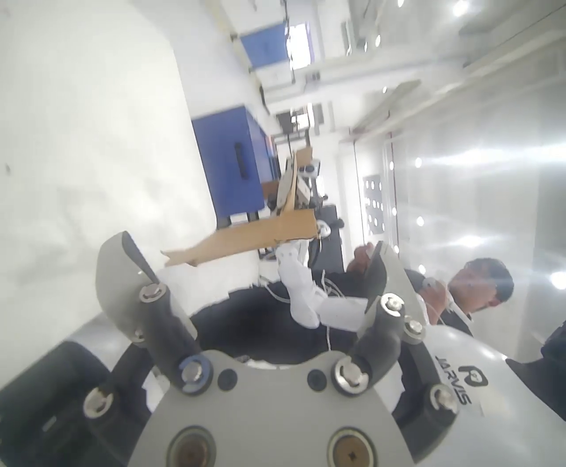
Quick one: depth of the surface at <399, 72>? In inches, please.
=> about 179.3 inches
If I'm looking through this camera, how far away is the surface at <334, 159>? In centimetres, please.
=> about 710.2 centimetres
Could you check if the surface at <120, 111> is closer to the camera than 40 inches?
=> yep
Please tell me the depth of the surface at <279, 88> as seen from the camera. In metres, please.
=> about 5.616 metres
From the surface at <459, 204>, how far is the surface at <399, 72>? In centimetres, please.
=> about 327.6 centimetres
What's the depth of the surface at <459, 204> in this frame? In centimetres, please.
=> about 446.0 centimetres
